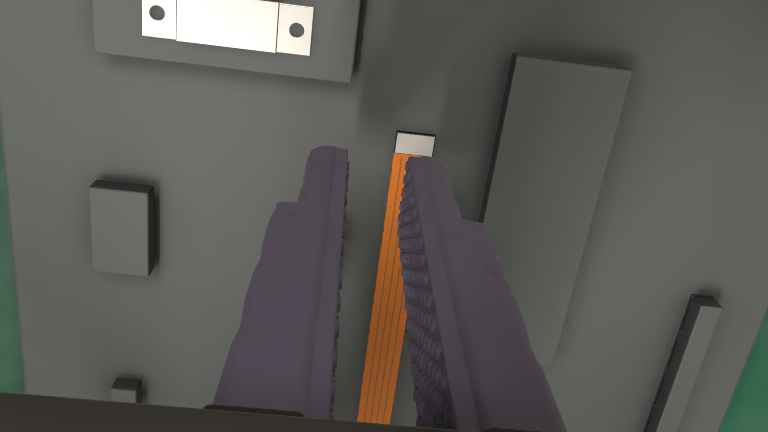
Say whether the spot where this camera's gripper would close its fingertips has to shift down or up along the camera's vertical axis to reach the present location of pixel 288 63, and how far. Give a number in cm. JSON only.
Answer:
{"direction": "up", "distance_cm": 4.2}

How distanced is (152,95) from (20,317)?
0.11m

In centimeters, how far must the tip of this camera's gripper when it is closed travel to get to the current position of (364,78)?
5.0

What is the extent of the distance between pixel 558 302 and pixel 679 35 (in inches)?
4.13

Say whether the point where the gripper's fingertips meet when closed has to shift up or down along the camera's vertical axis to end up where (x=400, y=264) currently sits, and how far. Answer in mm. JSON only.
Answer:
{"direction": "down", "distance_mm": 27}

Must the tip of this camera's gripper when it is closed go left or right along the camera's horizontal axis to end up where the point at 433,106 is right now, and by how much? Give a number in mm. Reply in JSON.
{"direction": "right", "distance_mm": 20}

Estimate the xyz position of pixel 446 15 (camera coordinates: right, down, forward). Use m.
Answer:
(0.021, -0.067, 0.231)

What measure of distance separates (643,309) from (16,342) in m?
0.25

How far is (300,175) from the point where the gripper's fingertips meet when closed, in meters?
0.05

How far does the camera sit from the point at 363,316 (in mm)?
277

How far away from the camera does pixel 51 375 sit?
0.930 ft

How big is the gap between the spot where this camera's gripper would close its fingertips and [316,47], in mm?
54

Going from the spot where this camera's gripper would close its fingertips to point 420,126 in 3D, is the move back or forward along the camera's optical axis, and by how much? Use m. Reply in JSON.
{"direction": "forward", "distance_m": 0.038}

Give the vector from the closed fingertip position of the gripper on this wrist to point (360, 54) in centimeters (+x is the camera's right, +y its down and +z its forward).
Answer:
(-0.5, -4.7, 2.7)

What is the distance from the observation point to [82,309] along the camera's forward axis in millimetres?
272

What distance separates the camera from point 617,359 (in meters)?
0.29

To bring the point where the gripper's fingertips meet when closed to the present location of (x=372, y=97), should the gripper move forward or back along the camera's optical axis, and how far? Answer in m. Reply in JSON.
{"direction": "forward", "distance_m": 0.033}

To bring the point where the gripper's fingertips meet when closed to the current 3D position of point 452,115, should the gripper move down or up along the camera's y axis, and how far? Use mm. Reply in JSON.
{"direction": "up", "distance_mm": 27}

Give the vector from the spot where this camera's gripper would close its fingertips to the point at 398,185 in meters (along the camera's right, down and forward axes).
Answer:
(0.008, -0.003, 0.045)

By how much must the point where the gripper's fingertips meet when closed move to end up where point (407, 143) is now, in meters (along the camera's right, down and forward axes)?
(0.011, -0.018, 0.038)
